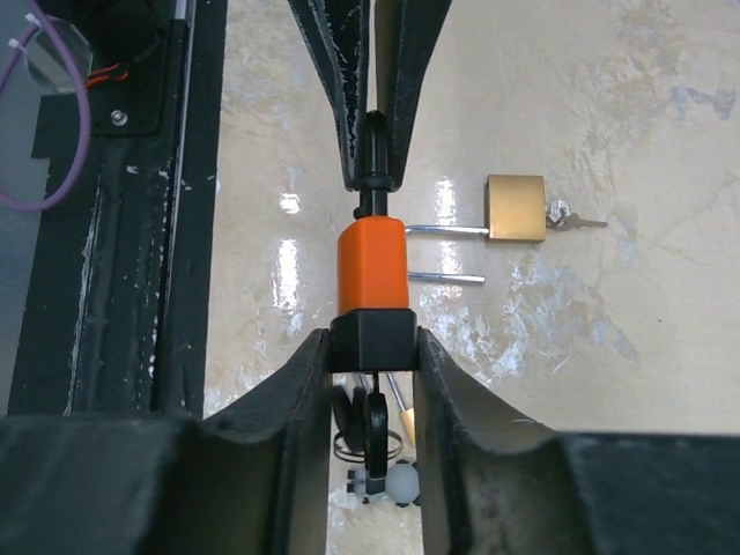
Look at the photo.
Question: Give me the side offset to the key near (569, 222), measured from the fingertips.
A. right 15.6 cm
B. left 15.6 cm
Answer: A

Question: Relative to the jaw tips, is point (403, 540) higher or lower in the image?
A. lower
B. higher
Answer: A

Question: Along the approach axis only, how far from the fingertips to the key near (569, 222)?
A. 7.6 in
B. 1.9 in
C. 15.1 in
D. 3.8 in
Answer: A

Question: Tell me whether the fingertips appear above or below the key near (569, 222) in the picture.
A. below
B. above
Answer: A

